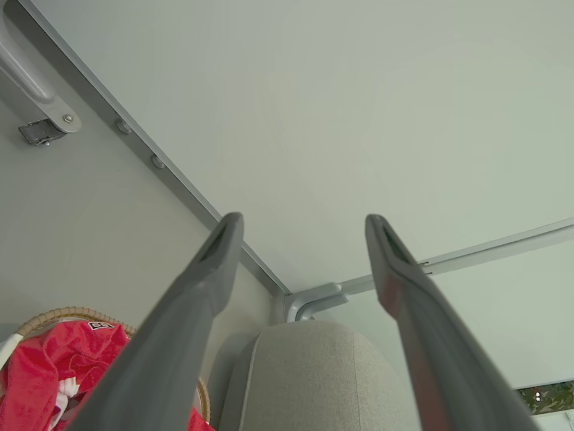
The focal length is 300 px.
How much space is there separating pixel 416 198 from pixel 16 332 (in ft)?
2.32

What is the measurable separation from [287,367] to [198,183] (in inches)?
17.43

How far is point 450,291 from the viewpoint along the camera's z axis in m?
0.89

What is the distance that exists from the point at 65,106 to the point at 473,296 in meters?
1.10

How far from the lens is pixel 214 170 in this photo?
683 mm

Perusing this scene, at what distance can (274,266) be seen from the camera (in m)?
0.89

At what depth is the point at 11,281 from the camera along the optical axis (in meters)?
0.42

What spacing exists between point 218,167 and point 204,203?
117 mm

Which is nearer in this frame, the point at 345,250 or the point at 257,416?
the point at 257,416

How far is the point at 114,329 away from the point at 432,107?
60.6 cm

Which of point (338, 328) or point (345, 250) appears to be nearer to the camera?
point (338, 328)

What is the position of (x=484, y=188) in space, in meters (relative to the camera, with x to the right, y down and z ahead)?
(0.440, -0.061, 0.649)

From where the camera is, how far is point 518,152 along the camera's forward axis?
1.910 feet

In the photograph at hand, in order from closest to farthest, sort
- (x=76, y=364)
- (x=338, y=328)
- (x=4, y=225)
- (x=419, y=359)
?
(x=419, y=359) < (x=76, y=364) < (x=4, y=225) < (x=338, y=328)

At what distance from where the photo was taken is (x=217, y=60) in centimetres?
52.3

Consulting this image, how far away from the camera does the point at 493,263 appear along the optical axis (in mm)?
794

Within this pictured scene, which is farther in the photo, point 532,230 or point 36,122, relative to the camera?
point 532,230

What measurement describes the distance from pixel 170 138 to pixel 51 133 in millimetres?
209

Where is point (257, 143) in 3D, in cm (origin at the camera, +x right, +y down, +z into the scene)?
(-5.9, -15.1, 62.8)

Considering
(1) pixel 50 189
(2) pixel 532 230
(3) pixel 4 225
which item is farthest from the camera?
(2) pixel 532 230

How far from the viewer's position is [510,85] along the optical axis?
498 mm

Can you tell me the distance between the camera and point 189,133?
62.6 cm

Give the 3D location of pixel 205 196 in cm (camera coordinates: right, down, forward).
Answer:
(-19.6, -4.8, 73.5)
